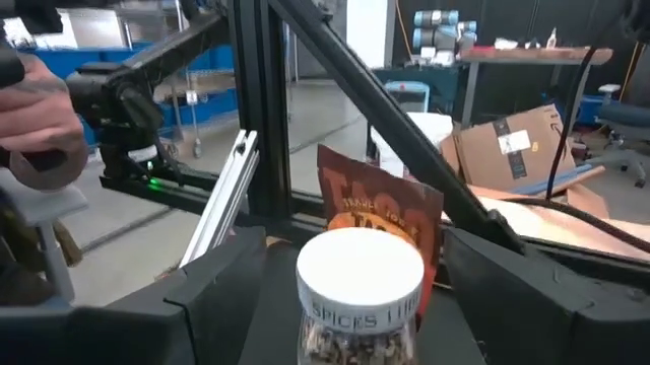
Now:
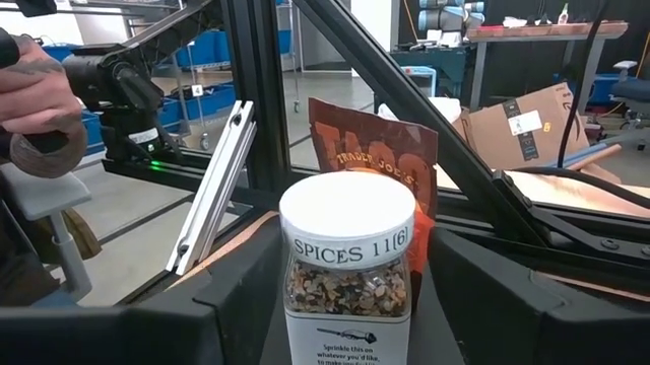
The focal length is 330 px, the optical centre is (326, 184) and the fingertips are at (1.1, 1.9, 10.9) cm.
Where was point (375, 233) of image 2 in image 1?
[389, 302]
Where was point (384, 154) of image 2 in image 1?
[390, 205]
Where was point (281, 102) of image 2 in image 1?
[284, 128]
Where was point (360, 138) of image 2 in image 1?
[366, 188]
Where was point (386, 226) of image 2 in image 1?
[398, 295]
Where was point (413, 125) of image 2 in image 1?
[420, 184]
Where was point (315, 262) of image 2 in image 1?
[331, 325]
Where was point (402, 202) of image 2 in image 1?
[412, 267]
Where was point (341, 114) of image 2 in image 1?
[350, 164]
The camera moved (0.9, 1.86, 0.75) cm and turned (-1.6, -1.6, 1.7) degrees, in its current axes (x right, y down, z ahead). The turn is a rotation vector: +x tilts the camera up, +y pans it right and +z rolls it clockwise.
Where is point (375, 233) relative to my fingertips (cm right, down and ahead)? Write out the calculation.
In image 1: (389, 302)
Lens distortion: small
Corrected for the turn = (389, 302) rotated by (1.6, 1.6, -1.7) degrees = (401, 290)
Parallax in y = 290 - 233 = 57 px
Pixels from centre = 290 - 184 = 106 px
Depth = (focal length × move down - pixels from centre × move ahead) / parallax = (330 × 1.86 - 106 × 0.75) / 57 = (613.8 - 79.5) / 57 = 534.3 / 57 = 9.4 cm
Right of the camera = (x - centre x) × depth / focal length = (375 - 326) × 9.4 / 330 = 1.4 cm
Down from the camera = (y - centre y) × depth / focal length = (233 - 184) × 9.4 / 330 = 1.4 cm
Offset = (right, down, depth) - fingertips = (1.4, 1.4, 9.4) - (1.1, 1.9, 10.9) = (0.3, -0.5, -1.5) cm
Between the fingers? yes
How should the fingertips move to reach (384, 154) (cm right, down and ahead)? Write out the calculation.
In image 1: (390, 205)
Lens distortion: small
Corrected for the turn = (390, 205) rotated by (1.6, 1.6, -1.7) degrees = (400, 194)
Parallax in y = 194 - 154 = 40 px
Pixels from centre = 194 - 184 = 10 px
Depth = (focal length × move down - pixels from centre × move ahead) / parallax = (330 × 1.86 - 10 × 0.75) / 40 = (613.8 - 7.5) / 40 = 606.3 / 40 = 15.2 cm
Right of the camera = (x - centre x) × depth / focal length = (384 - 326) × 15.2 / 330 = 2.7 cm
Down from the camera = (y - centre y) × depth / focal length = (154 - 184) × 15.2 / 330 = -1.4 cm
Offset = (right, down, depth) - fingertips = (2.7, -1.4, 15.2) - (1.1, 1.9, 10.9) = (1.6, -3.3, 4.3) cm
Between the fingers? no
